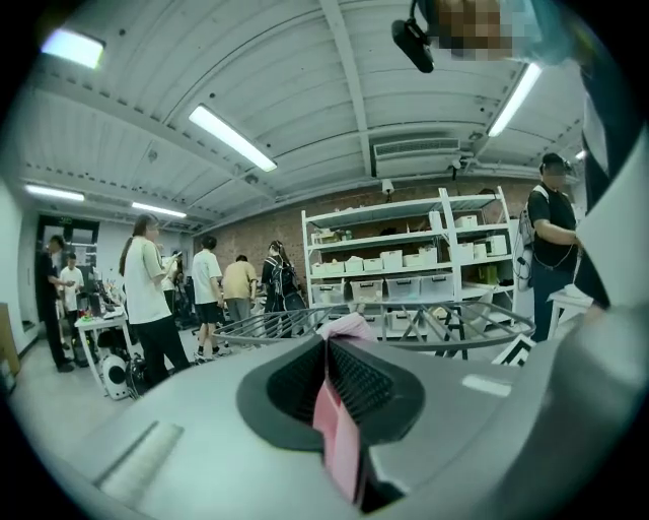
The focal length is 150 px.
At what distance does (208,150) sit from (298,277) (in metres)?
2.575

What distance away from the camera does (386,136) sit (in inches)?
69.69

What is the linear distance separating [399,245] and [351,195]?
1.232 metres

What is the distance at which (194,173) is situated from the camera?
6.387 ft

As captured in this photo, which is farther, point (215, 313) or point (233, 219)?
point (233, 219)

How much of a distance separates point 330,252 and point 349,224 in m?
0.591

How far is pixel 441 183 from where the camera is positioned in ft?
7.030

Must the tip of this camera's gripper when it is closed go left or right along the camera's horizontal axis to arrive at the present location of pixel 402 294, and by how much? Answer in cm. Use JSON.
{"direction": "right", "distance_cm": 96.0}

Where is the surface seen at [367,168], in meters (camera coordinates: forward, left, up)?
(2.299, -0.730, 1.542)

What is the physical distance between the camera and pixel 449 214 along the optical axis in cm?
158.8

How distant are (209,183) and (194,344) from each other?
2.895 meters

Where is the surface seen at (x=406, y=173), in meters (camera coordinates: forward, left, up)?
(2.208, -1.387, 1.466)

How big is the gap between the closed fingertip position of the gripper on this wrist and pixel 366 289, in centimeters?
187.8

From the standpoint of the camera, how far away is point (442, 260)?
2074mm

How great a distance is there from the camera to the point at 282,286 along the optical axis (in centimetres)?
189.9

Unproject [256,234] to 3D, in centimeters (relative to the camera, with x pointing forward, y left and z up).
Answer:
(333.3, 157.0, 59.1)

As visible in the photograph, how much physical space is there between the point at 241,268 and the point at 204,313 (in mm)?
800

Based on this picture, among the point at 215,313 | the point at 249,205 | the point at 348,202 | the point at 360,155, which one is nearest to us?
the point at 215,313

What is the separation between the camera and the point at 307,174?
2635 millimetres

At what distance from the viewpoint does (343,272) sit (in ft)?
6.636

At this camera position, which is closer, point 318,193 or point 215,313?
point 215,313

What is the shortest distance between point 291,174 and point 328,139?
1.067m

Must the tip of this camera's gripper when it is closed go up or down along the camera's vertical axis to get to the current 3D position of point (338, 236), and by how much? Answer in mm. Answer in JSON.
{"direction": "up", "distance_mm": 379}

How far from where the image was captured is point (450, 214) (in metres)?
1.584

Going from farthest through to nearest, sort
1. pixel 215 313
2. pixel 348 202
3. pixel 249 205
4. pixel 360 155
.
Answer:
1. pixel 249 205
2. pixel 348 202
3. pixel 360 155
4. pixel 215 313

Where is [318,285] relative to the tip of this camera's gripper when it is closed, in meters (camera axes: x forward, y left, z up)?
(1.832, 0.075, -0.283)

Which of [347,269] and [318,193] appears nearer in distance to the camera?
[347,269]
